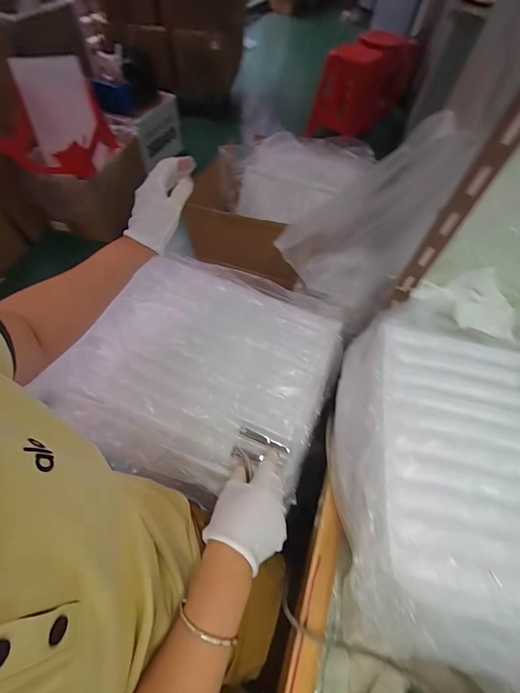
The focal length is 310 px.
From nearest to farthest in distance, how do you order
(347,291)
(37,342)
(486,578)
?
(486,578) < (37,342) < (347,291)

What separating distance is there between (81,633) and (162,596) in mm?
162

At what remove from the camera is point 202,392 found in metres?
0.505

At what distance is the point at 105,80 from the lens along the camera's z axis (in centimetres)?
146.6

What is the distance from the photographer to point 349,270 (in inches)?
21.03

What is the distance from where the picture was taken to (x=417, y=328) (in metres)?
0.423

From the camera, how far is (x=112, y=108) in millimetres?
1617

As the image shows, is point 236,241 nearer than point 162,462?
No

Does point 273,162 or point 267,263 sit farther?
point 273,162

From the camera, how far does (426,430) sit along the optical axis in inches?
13.96

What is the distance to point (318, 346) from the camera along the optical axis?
0.557 meters

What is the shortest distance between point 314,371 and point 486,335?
0.257 meters

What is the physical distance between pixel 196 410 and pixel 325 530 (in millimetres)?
248

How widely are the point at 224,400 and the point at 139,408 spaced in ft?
0.440

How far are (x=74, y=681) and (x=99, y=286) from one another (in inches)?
14.71

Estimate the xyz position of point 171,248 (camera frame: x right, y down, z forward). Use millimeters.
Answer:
(-195, -215, 671)

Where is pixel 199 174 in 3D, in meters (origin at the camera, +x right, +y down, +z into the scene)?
(-0.163, -0.466, 0.829)

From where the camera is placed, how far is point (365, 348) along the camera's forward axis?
0.442 meters

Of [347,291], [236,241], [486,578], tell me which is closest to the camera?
[486,578]

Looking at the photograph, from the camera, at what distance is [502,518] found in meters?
0.318

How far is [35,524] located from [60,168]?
1.505 metres

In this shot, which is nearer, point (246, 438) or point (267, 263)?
point (246, 438)

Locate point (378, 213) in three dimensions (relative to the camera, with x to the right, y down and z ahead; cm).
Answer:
(17.4, -19.5, 44.9)
